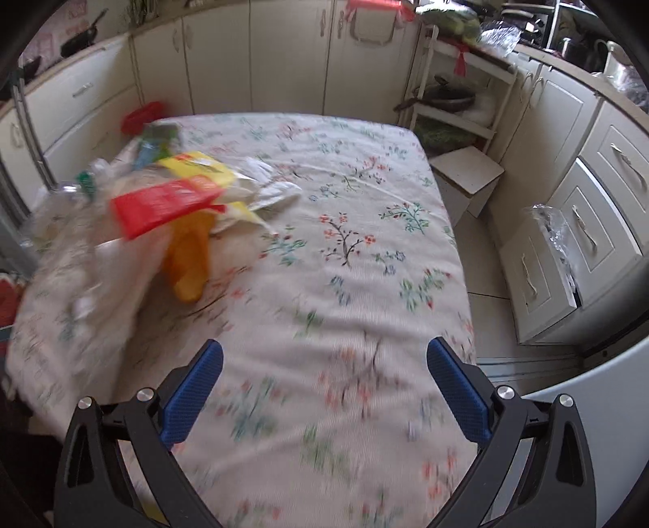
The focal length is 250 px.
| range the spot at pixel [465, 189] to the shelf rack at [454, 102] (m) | 0.43 |
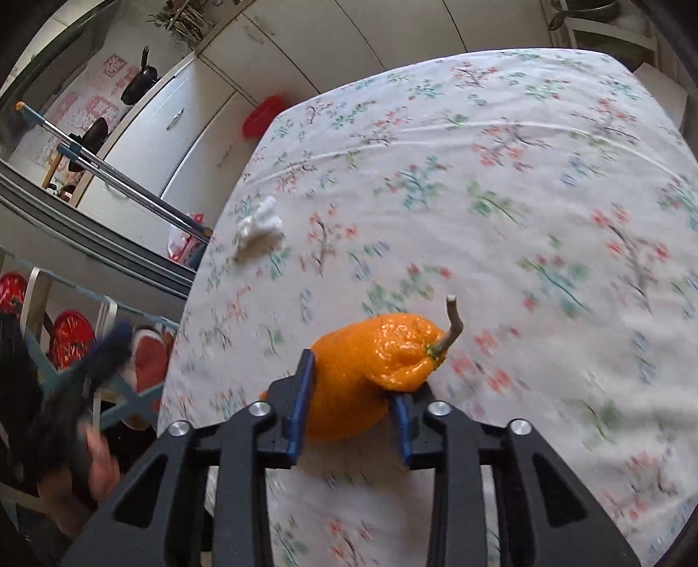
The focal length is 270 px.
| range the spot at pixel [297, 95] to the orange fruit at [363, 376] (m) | 1.47 |
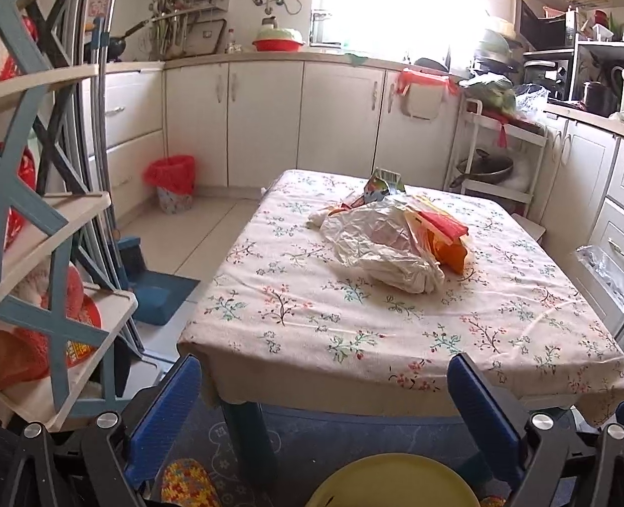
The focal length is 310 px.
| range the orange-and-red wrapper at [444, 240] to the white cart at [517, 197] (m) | 1.11 |
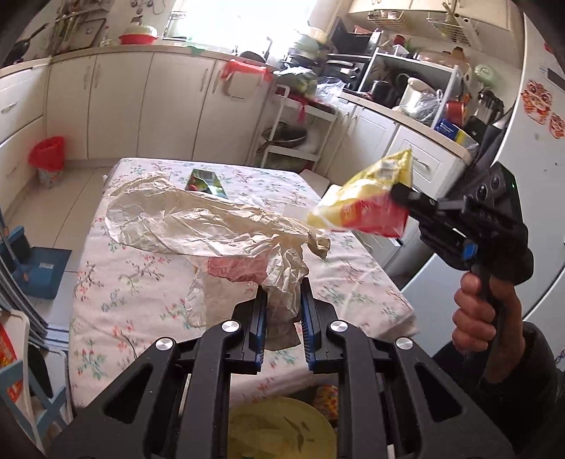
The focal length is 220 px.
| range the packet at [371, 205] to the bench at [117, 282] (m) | 0.28 |
